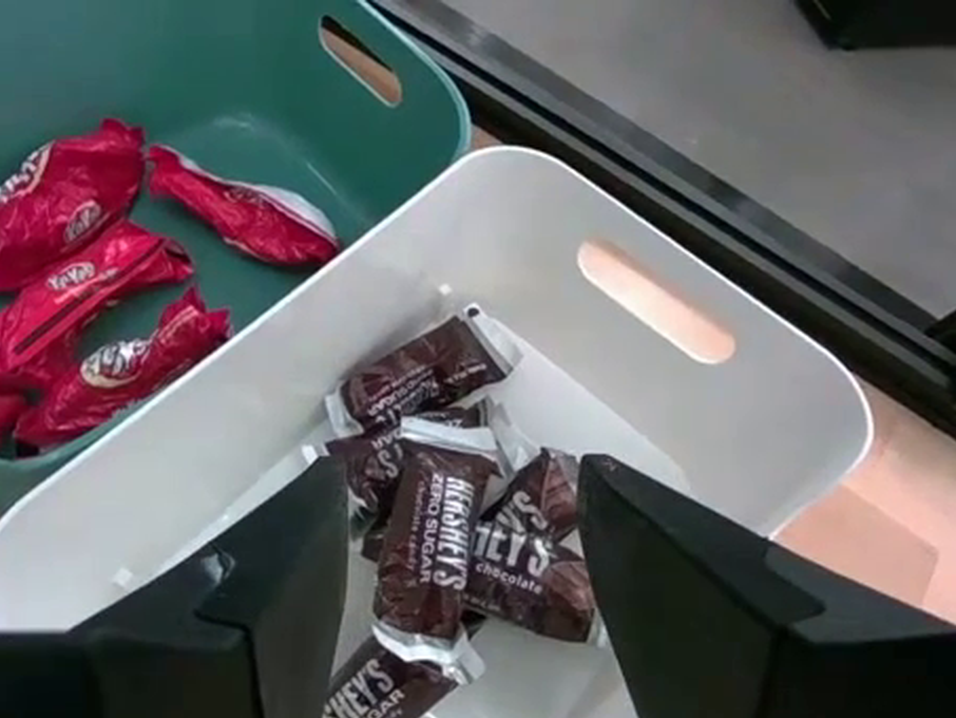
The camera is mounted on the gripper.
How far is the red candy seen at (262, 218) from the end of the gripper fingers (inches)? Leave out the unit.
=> 7.2
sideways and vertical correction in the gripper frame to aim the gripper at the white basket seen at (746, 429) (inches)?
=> 3.5 right, 1.3 down
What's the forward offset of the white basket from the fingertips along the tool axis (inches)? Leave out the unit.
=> 3.8
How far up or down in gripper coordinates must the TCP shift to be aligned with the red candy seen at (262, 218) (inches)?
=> 0.8 up
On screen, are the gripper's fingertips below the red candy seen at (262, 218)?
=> yes
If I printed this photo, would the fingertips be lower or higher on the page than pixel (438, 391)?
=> lower
